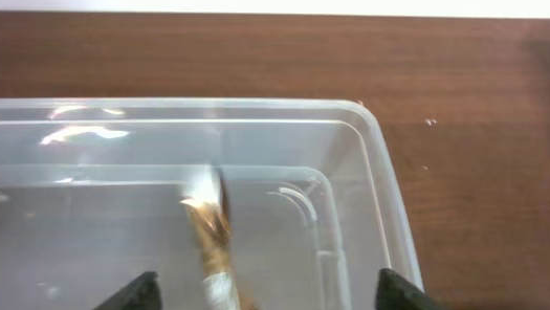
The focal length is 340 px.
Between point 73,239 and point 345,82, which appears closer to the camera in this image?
point 73,239

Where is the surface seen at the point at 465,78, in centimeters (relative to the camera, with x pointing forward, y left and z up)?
(37.3, -20.7, 8.3)

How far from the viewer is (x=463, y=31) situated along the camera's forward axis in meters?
0.404

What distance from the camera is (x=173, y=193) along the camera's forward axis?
279 mm

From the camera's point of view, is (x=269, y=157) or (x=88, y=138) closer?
(x=88, y=138)

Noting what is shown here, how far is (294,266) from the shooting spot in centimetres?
25.7

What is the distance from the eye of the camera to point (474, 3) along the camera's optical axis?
0.398 m

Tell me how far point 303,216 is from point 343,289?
0.064 meters

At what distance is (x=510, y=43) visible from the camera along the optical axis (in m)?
0.404

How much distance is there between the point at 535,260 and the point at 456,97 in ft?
0.555

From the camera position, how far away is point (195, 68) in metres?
0.342

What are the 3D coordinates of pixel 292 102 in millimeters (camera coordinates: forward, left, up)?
(222, -11, 34)

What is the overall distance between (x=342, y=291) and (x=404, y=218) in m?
0.106

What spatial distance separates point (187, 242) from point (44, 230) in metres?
0.109

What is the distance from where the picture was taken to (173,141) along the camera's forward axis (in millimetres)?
241

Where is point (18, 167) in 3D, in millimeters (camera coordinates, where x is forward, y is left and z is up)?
(261, 201, -9)

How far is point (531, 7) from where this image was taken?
0.411 meters

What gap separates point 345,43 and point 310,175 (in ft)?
0.568

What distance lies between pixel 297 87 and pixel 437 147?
14.8 cm

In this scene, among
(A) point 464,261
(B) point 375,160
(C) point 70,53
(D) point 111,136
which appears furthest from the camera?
(C) point 70,53

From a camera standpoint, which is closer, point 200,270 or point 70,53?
point 200,270

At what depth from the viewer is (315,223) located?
274 mm

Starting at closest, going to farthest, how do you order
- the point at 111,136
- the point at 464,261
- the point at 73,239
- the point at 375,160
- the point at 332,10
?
the point at 375,160
the point at 111,136
the point at 73,239
the point at 464,261
the point at 332,10
